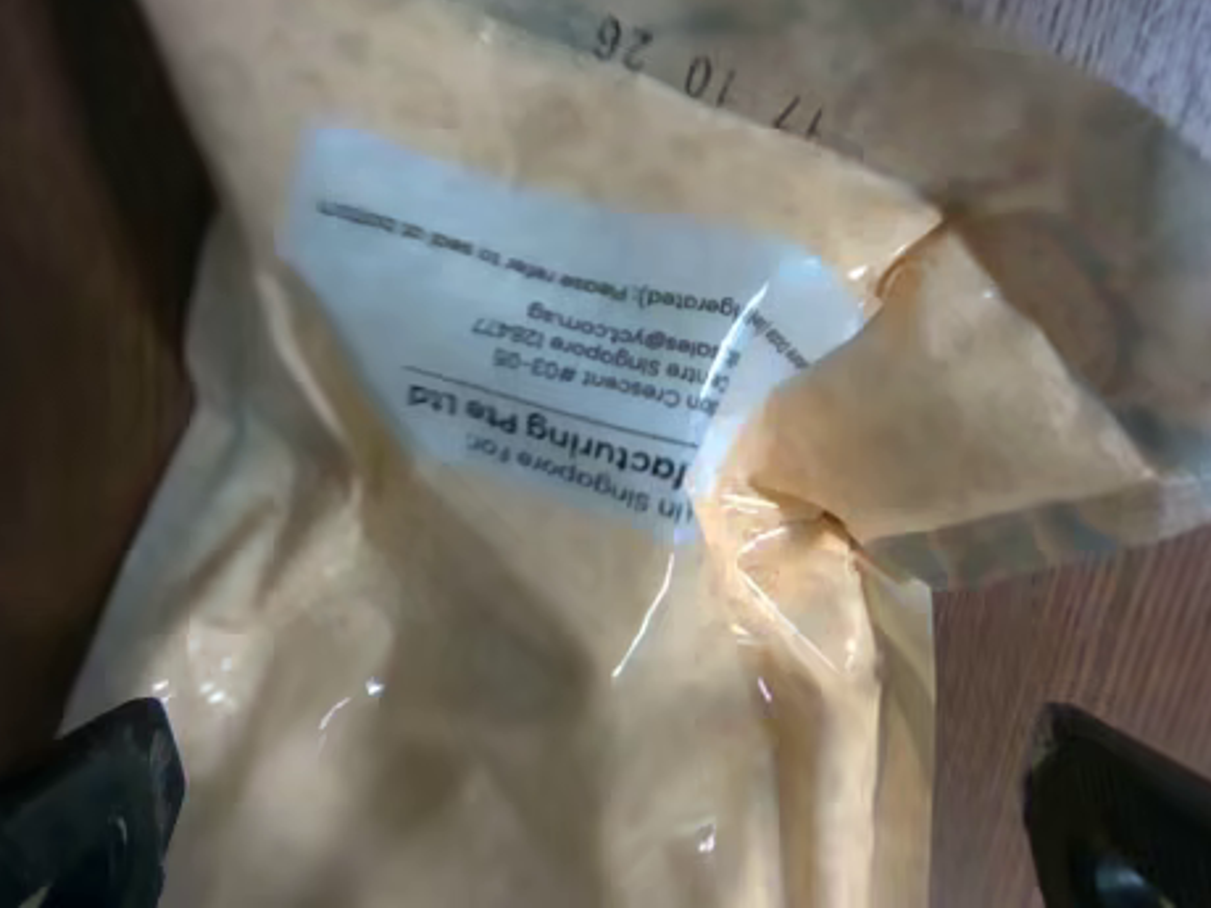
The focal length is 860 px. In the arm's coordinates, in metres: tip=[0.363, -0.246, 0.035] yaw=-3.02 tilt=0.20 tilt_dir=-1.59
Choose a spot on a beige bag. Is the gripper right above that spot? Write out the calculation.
Beige bag: pixel (672, 380)
Spot straight below the gripper: (596, 593)
Offset right in the image ≈ 0.007 m
Offset up in the image ≈ 0.041 m
Image right, in the arm's axes = (cos(yaw), sin(yaw)) = (cos(-3.02), sin(-3.02)) = (-0.993, -0.121)
Image up, in the arm's axes = (-sin(yaw), cos(yaw)) = (0.121, -0.993)
Move = offset right × image right + offset up × image up = 0.007 × (-0.993, -0.121) + 0.041 × (0.121, -0.993) = (-0.002, -0.042) m
Goal = tip + move = (0.363, -0.246) + (-0.002, -0.042) = (0.361, -0.288) m
Length of the move = √((-0.002)² + (-0.042)²) = 0.042 m
Lined up (within 0.02 m)? 0.042 ≥ 0.02, so no
